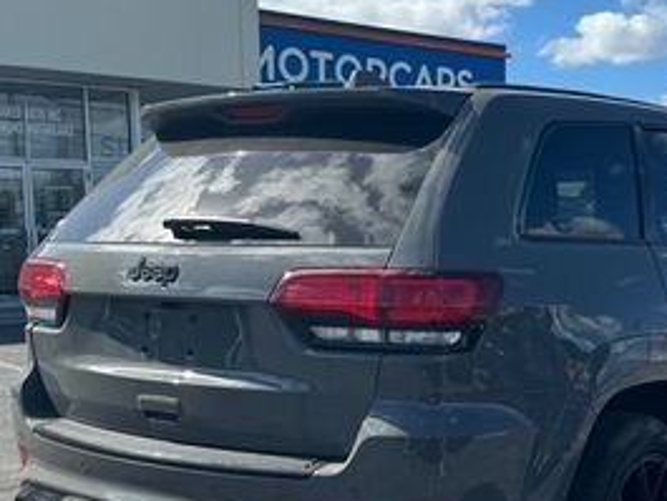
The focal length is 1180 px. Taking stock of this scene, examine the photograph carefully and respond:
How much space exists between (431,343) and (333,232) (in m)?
0.46

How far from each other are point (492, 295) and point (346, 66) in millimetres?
21176

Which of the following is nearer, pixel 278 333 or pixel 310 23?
pixel 278 333

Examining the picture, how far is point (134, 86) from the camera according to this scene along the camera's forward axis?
21965mm

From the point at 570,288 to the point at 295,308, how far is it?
837 millimetres

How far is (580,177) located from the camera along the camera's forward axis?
12.7ft

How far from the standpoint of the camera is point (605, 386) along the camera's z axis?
11.6ft

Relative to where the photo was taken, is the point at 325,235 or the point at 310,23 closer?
the point at 325,235

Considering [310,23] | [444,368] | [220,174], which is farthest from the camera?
[310,23]

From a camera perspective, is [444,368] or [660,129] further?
[660,129]

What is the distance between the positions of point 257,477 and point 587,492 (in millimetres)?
1004

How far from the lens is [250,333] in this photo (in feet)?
11.3

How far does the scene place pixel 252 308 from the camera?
135 inches

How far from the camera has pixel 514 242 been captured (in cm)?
344

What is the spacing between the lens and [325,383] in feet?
10.7

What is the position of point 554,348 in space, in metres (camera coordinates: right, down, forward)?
(0.64, 0.29, 3.39)

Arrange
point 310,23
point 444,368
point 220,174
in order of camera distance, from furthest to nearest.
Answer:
point 310,23, point 220,174, point 444,368

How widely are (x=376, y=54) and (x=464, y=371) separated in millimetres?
21647

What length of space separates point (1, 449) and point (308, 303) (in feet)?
17.6

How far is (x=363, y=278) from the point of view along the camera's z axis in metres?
3.25

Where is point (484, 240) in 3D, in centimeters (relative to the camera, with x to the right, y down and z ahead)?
(43, -3, 335)

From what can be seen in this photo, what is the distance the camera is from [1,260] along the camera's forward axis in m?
21.9

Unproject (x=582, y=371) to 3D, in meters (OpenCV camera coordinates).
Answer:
(0.74, 0.36, 3.46)
